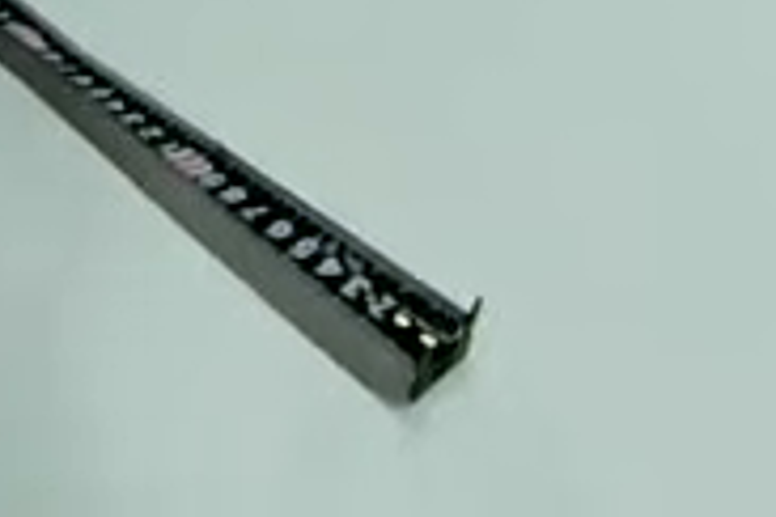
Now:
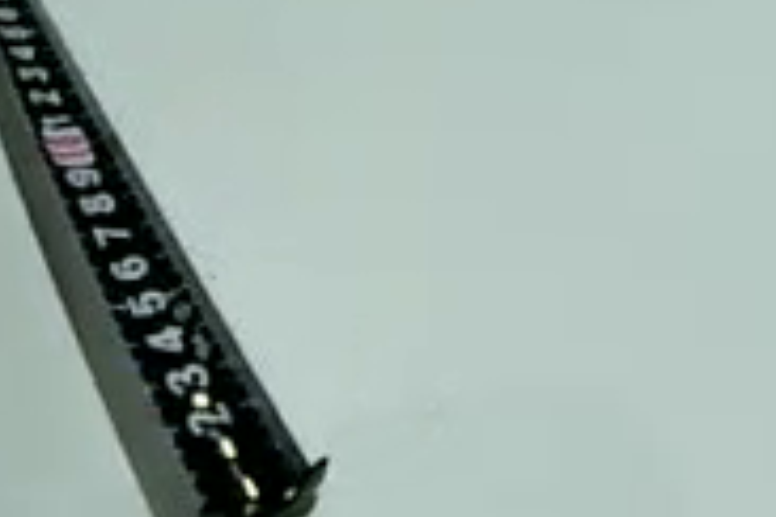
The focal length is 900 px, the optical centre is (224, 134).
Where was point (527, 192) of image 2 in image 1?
[519, 118]
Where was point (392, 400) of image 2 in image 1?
[489, 267]
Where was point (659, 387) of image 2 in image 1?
[654, 218]
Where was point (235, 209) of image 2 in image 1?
[323, 177]
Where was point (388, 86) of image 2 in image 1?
[391, 71]
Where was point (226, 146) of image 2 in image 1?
[296, 137]
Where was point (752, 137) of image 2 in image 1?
[656, 48]
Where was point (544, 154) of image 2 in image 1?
[520, 91]
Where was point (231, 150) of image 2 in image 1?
[300, 139]
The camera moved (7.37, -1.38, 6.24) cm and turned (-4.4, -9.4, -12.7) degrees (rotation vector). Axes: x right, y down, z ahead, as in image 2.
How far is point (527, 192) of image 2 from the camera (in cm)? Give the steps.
Same point in image 1: (519, 118)
Lens distortion: too large to triangulate
Depth by eye ~ 21.3 cm
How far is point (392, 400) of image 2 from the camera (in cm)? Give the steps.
Same point in image 1: (489, 267)
Lens distortion: too large to triangulate
Depth by eye ~ 17.5 cm
